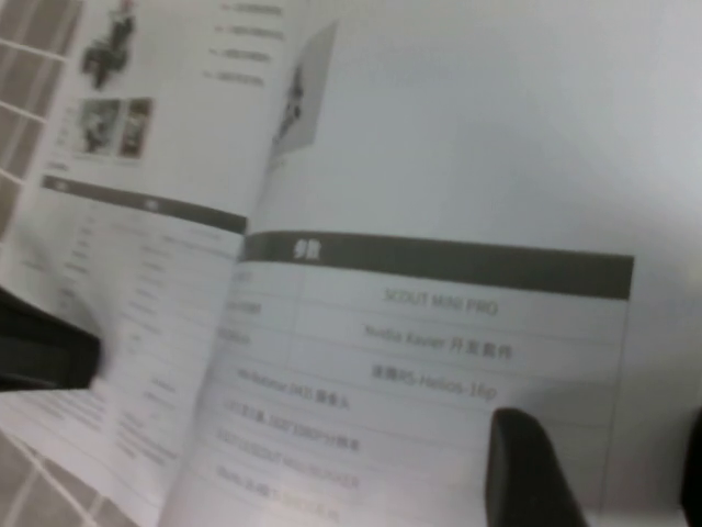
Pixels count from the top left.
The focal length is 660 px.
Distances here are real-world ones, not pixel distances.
The Euclidean distance from the point at <502, 499> to the point at <21, 214> measures 0.322 meters.
Checking the point at <143, 504> against the point at <21, 214>, the one with less depth is the point at <143, 504>.
The camera sees the point at <82, 182> at a depth of 0.315 meters.
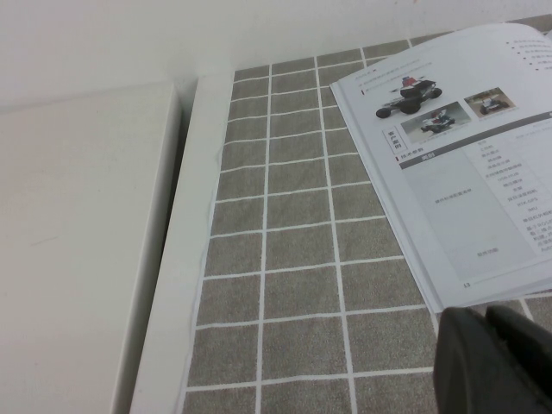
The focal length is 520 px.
The Euclidean distance from the point at <388, 185> to the point at <479, 162> measures 0.066 meters.
Checking the point at <388, 185> against the point at <468, 26>, the one with less depth is the point at <388, 185>.
The camera sees the point at <479, 162> at a depth of 0.380 meters.
